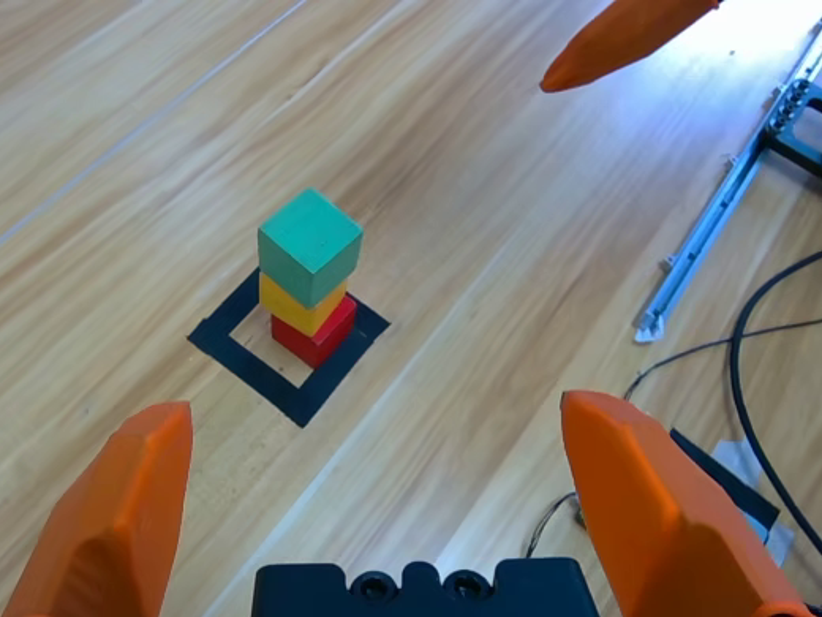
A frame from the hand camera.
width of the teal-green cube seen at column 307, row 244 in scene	5 cm.
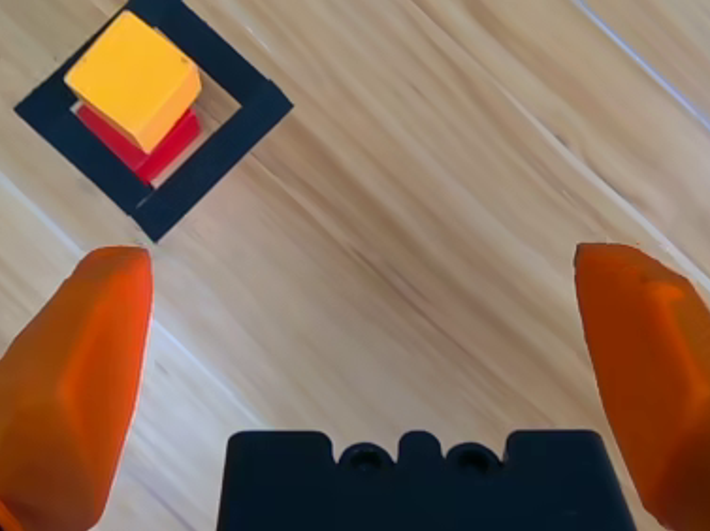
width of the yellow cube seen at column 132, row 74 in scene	5 cm.
